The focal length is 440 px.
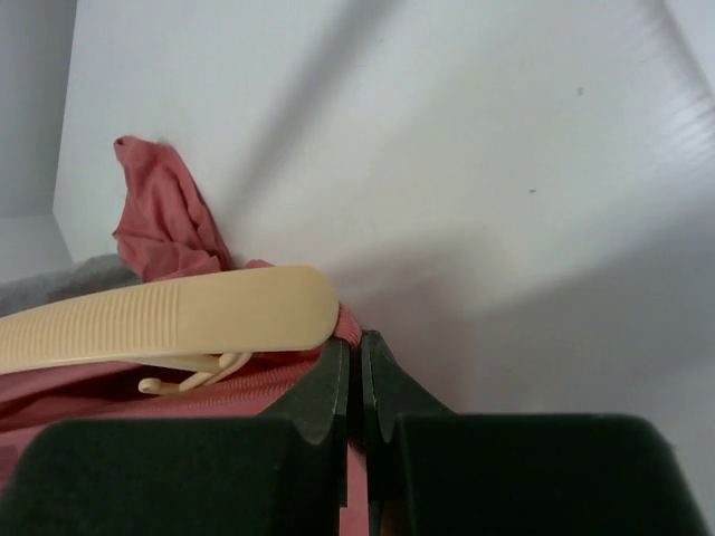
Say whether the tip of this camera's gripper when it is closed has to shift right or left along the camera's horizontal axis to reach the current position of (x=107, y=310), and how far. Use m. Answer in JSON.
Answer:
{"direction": "left", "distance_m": 0.081}

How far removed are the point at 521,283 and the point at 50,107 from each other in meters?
0.75

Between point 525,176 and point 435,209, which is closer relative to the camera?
point 525,176

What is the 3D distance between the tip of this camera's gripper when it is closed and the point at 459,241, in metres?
0.09

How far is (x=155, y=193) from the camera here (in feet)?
1.34

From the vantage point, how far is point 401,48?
0.21 meters

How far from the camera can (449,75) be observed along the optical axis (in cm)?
20.1

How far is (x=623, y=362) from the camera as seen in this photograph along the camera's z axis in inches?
6.96

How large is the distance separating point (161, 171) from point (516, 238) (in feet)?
1.12

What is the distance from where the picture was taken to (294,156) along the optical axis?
29.0cm

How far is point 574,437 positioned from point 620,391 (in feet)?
0.58

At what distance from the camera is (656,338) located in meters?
0.17

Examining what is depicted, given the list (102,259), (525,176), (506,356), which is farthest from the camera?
(102,259)

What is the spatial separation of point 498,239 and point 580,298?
0.04m

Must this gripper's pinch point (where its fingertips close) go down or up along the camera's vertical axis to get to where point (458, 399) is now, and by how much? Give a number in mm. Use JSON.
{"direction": "down", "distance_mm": 48}

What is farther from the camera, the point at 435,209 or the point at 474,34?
the point at 435,209

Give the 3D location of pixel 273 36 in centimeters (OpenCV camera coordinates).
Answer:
(-5.9, -15.1, 27.8)

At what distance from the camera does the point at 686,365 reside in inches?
6.35

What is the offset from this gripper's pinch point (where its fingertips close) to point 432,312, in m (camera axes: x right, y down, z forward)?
(0.039, -0.001, 0.091)

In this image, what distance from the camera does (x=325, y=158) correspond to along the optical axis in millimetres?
270

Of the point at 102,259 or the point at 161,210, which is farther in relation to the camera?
the point at 102,259

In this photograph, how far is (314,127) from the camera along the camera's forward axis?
0.27m

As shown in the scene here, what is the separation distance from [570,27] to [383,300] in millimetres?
162

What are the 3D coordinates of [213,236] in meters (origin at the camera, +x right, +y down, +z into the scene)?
(-0.131, -0.032, 0.378)

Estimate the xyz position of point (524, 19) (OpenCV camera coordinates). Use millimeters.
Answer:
(63, -101, 173)

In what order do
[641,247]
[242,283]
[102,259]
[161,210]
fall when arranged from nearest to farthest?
[242,283] → [641,247] → [161,210] → [102,259]

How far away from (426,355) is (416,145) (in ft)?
0.38
